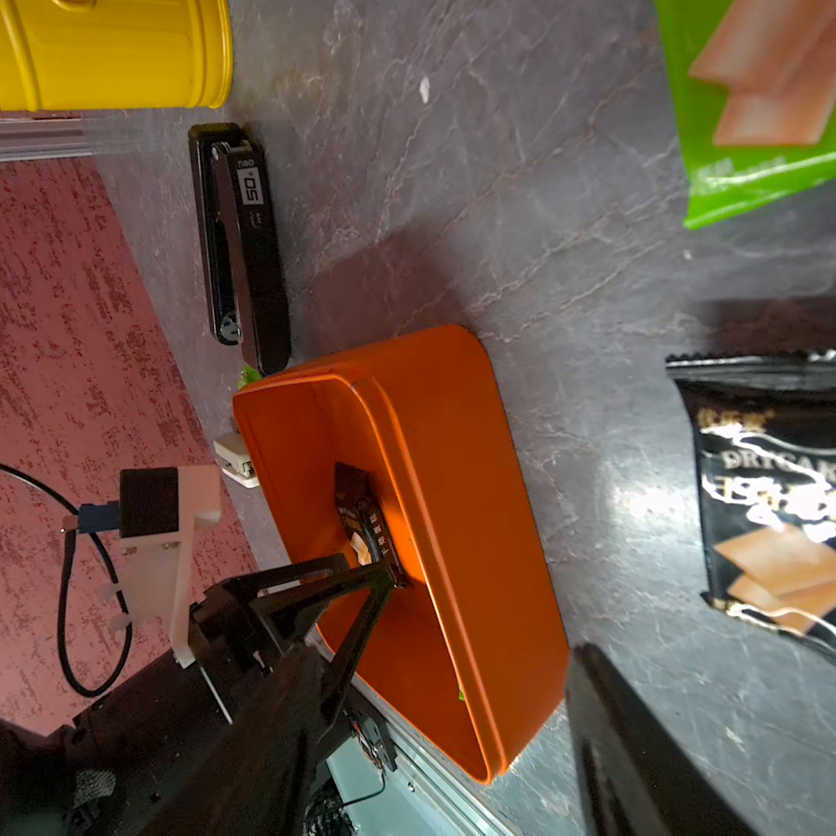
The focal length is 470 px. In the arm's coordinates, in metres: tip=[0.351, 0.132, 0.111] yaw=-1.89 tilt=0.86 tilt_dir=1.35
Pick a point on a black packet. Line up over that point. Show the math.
Black packet: pixel (804, 425)
Going straight down, the gripper lands at: (675, 468)
Error right in the image ≈ 0.028 m
Error up in the image ≈ 0.036 m
Image right, in the arm's axes = (cos(yaw), sin(yaw)) = (cos(-1.89), sin(-1.89)) = (-0.314, -0.949)
Image up, in the arm's axes = (-sin(yaw), cos(yaw)) = (0.949, -0.314)
Move = error right × image right + error up × image up = 0.028 × (-0.314, -0.949) + 0.036 × (0.949, -0.314) = (0.025, -0.038) m
New position = tip + move = (0.351, 0.132) + (0.025, -0.038) = (0.376, 0.094) m
Length of the move = √(0.025² + (-0.038)²) = 0.045 m
Already lined up (within 0.02 m)? 0.045 ≥ 0.02, so no
